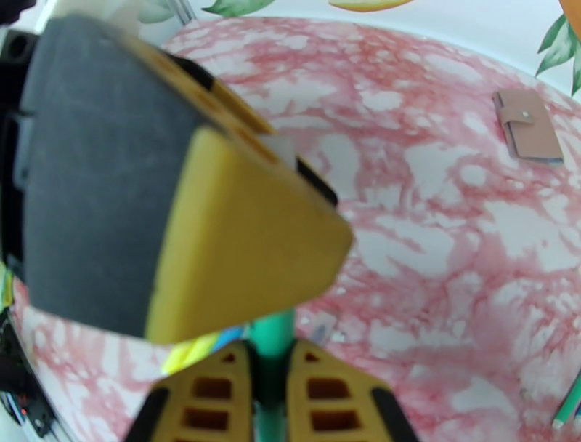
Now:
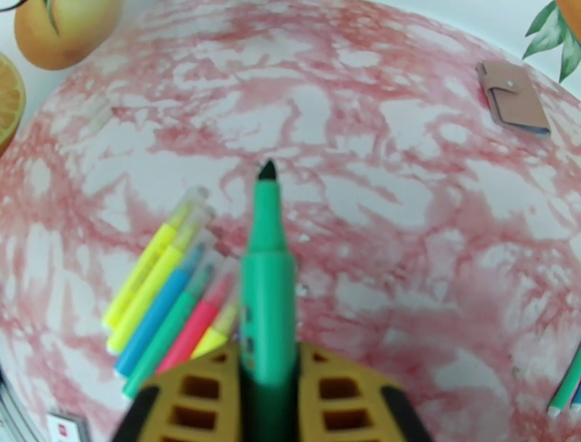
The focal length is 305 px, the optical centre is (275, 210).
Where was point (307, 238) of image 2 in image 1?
[344, 291]
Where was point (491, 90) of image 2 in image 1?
[507, 124]
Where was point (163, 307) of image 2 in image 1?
hidden
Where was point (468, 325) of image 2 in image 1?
[482, 356]
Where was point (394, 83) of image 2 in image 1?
[417, 127]
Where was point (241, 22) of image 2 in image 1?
[262, 62]
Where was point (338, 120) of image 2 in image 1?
[366, 172]
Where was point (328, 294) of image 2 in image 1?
[363, 338]
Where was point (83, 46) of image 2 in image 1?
hidden
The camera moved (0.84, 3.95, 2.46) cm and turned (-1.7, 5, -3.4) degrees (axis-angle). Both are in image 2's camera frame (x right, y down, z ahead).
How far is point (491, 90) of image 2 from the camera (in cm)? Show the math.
Match in image 1: (507, 124)
Lens distortion: too large to triangulate
Estimated depth ≈ 23.6 cm
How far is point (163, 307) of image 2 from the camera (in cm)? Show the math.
Match in image 1: hidden, so can't triangulate
Estimated depth ≈ 19.0 cm
